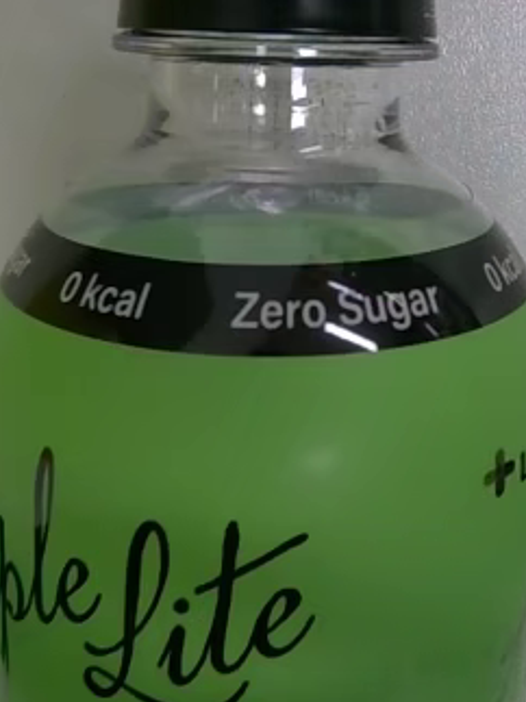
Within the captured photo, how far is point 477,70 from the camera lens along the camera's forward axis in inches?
4.49

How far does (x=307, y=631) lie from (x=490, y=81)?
0.078 m

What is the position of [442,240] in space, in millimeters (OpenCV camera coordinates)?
(16, -10, 76)

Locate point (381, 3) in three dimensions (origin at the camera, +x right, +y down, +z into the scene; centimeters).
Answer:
(1.1, -3.1, 7.3)

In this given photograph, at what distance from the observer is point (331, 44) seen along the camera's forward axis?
0.073 m

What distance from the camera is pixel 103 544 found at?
73 millimetres

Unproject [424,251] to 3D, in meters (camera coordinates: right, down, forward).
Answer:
(0.014, -0.009, 0.074)

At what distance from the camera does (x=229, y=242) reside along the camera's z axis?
0.233 feet

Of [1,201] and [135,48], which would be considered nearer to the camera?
[135,48]

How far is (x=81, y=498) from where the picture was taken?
7.3cm

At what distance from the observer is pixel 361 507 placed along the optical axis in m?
0.070

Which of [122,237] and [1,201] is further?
[1,201]

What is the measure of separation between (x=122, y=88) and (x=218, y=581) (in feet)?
0.248

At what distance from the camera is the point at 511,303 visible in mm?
78

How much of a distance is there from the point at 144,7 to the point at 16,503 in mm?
46

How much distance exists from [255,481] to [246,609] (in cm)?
1.1

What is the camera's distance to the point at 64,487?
73 millimetres

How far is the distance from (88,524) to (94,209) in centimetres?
2.8

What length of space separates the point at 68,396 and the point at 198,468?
1.3 centimetres

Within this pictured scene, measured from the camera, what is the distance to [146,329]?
0.230 feet
